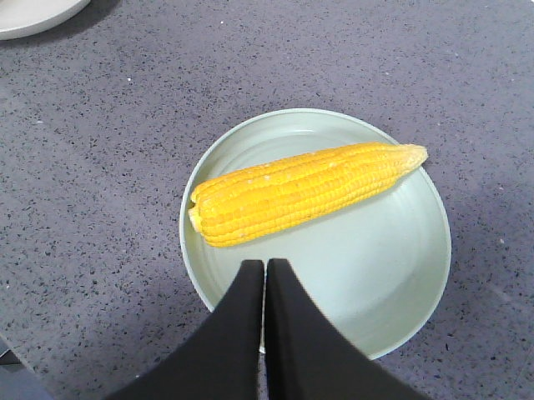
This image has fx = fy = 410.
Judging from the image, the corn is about 18 cm long.
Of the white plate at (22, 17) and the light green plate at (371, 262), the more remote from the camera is the white plate.
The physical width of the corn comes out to 5 cm.
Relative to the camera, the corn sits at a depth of 27 cm.
